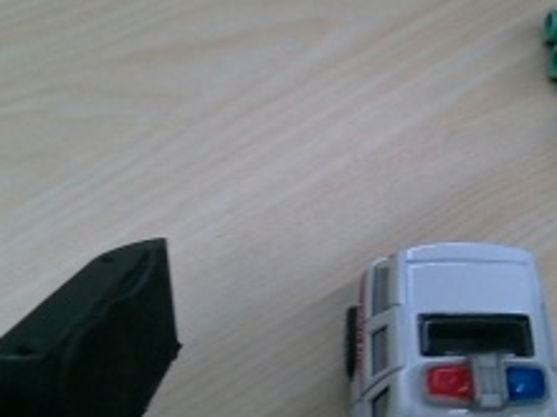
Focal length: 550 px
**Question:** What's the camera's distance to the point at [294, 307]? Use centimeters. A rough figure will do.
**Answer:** around 14 cm

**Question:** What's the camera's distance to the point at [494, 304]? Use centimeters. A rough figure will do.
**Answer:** around 10 cm

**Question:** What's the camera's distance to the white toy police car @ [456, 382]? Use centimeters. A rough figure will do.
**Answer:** around 9 cm

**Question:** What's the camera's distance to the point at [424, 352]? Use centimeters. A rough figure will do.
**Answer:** around 9 cm

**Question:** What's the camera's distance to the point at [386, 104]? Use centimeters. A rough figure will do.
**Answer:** around 17 cm

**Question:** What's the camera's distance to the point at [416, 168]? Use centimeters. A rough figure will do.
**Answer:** around 16 cm

